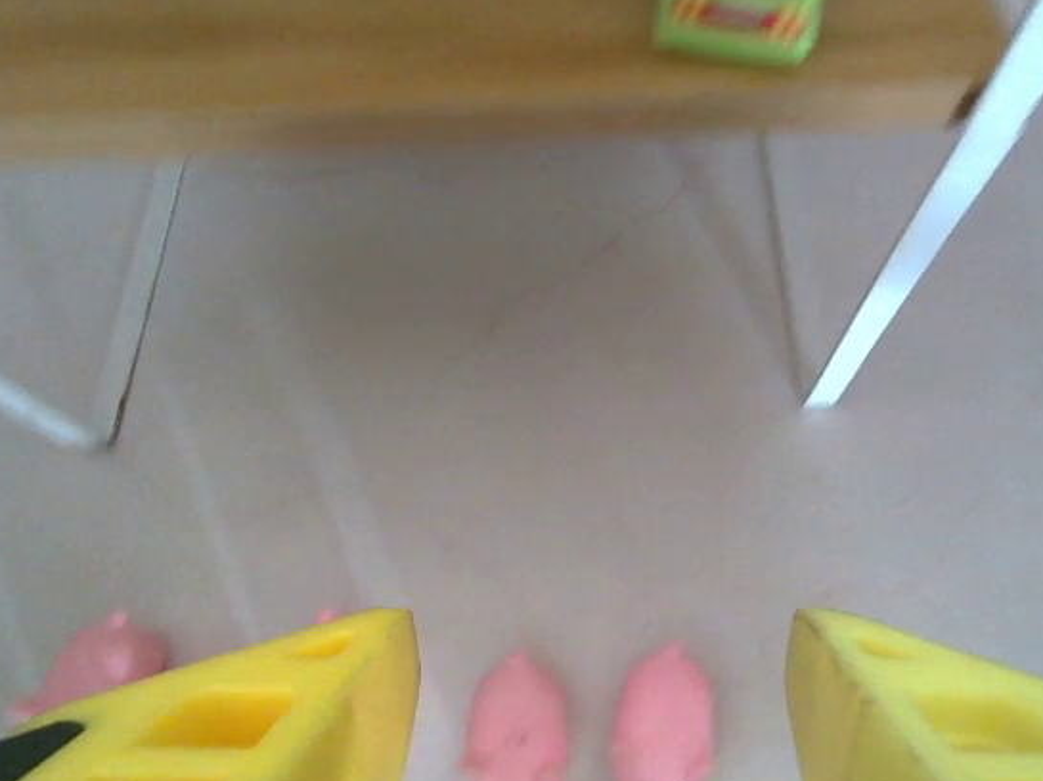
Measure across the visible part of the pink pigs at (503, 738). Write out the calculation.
Real span ~ 3.1 cm
Endpoints: (466, 738), (567, 738)
Apparent span = 567 - 466 = 101 px
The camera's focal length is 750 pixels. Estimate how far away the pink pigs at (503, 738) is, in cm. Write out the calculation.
Distance from the camera = focal length * real span / apparent span = 750 * 3.1 / 101 = 23.0 cm
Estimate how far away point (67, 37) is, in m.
0.158
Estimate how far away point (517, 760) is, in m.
0.221
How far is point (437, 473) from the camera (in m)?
0.285
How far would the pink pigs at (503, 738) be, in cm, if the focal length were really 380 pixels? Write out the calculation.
Distance from the camera = focal length * real span / apparent span = 380 * 3.1 / 101 = 11.7 cm
